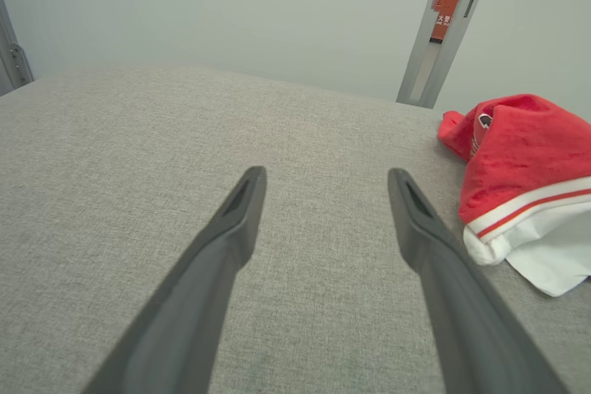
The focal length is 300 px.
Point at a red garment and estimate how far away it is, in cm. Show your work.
Pixel: (549, 176)
Opposite edges: (506, 261), (583, 119)
Size in the image = sqrt((583 - 506)**2 + (261 - 119)**2) = 162 px
Actual size ~ 11.7 cm
Distance from the camera = focal length * actual size / size in the image = 300 * 11.7 / 162 = 21.7 cm
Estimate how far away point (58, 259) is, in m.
0.179
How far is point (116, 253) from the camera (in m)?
0.187
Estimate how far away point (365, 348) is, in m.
0.167
